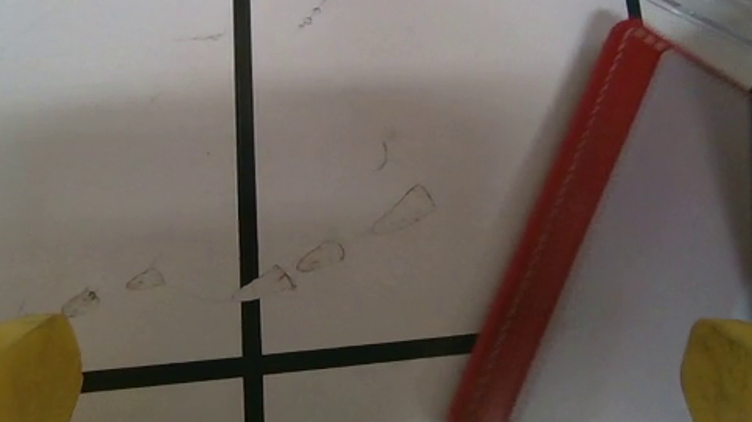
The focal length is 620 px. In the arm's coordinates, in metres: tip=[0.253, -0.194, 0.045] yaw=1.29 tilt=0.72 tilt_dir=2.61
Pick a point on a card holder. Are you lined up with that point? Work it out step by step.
Card holder: at (636, 251)
Where the gripper would land if lowered vertically: (341, 325)
Error right in the image ≈ 0.070 m
Error up in the image ≈ 0.016 m
Image right, in the arm's axes = (cos(yaw), sin(yaw)) = (cos(1.29), sin(1.29)) = (0.277, 0.961)
Image up, in the arm's axes = (-sin(yaw), cos(yaw)) = (-0.961, 0.277)
Move = error right · image right + error up · image up = 0.070 · (0.277, 0.961) + 0.016 · (-0.961, 0.277) = (0.004, 0.072) m
Target = tip + move = (0.253, -0.194) + (0.004, 0.072) = (0.257, -0.122) m
Distance to move = √(0.004² + 0.072²) = 0.072 m
Lined up (within 0.02 m)? 0.072 ≥ 0.02, so no
